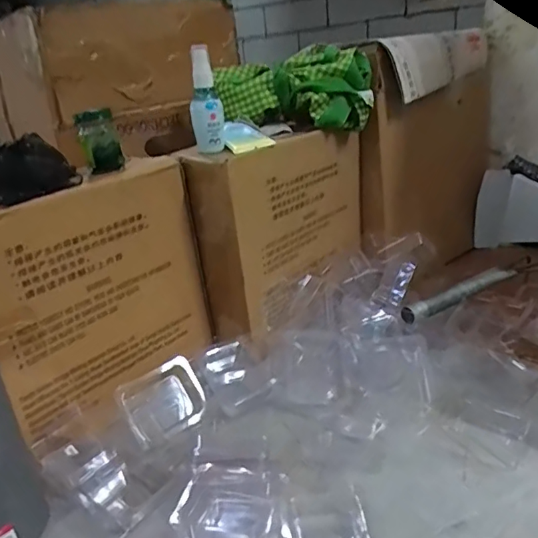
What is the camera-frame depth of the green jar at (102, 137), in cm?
57.4
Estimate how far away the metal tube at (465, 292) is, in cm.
69.6
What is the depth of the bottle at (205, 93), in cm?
62.0
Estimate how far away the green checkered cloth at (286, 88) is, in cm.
73.0
